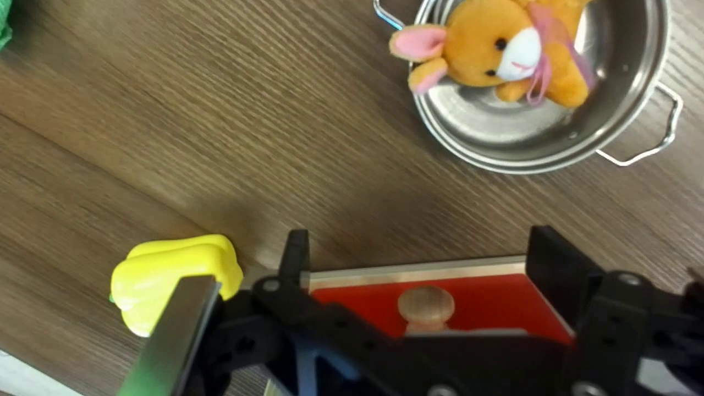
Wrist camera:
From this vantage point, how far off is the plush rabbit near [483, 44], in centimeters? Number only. 15.7
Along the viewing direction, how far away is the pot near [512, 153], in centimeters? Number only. 20.0
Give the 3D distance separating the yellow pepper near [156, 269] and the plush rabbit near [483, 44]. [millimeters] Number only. 184
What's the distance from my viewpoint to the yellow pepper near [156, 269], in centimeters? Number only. 20.4
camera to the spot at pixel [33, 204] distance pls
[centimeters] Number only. 24.2
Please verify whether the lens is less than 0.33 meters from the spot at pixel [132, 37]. yes
